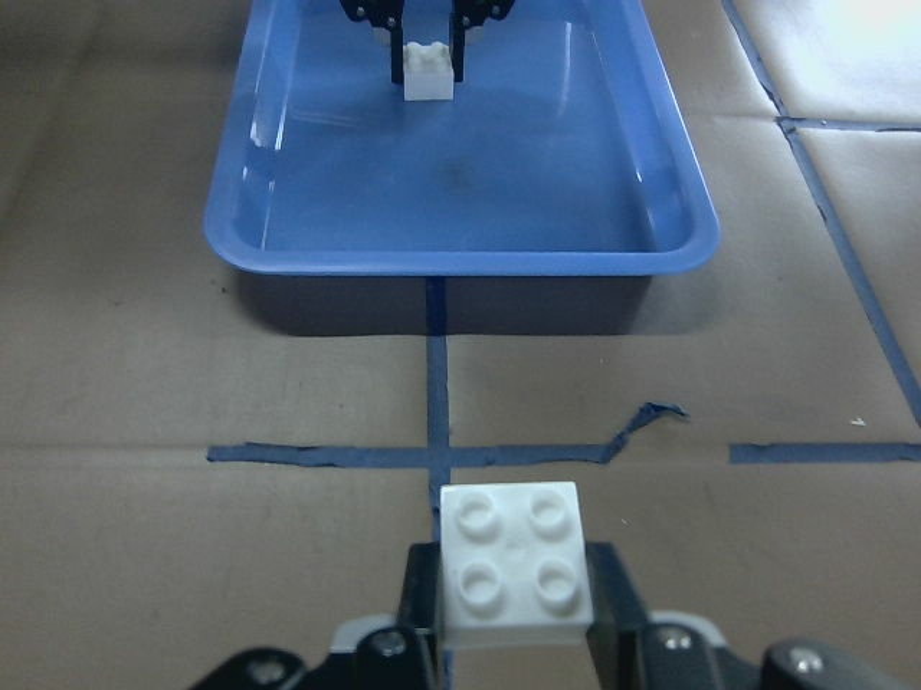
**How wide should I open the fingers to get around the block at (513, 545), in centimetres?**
3.1 cm

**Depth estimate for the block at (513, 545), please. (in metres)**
0.147 m

